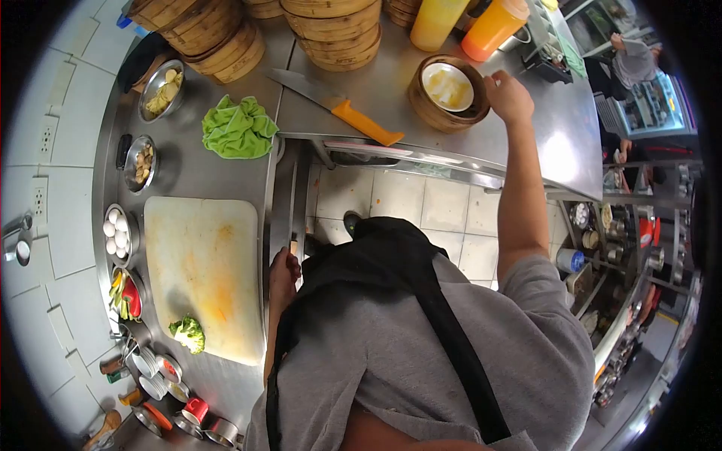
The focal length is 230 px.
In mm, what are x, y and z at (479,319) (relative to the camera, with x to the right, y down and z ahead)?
(115, 89, 181)

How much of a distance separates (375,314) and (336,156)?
92.7 cm

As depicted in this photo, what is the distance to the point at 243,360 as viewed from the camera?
0.450 m

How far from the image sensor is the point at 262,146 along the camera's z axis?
41.6 cm

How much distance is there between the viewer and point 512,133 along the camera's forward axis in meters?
0.295

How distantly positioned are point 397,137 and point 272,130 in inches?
9.74

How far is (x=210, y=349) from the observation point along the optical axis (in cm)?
44.1

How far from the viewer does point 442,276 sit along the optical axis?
0.344 metres

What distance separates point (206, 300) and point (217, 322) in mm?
59

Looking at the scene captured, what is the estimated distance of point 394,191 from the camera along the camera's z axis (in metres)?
1.312

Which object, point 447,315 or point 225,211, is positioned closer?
point 447,315

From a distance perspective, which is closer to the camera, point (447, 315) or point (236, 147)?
point (447, 315)

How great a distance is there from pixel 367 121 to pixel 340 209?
903mm

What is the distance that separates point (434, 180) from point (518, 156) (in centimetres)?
103.1

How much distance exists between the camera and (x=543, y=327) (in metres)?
0.133

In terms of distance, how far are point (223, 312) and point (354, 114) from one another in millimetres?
504

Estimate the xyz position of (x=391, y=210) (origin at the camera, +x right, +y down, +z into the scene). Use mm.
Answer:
(201, -79, 1320)

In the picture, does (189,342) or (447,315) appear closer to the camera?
(447,315)

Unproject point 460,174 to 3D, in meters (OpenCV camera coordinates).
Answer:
(0.550, -0.266, 1.124)

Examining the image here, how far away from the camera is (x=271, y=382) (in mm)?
218

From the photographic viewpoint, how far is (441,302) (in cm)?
21.4
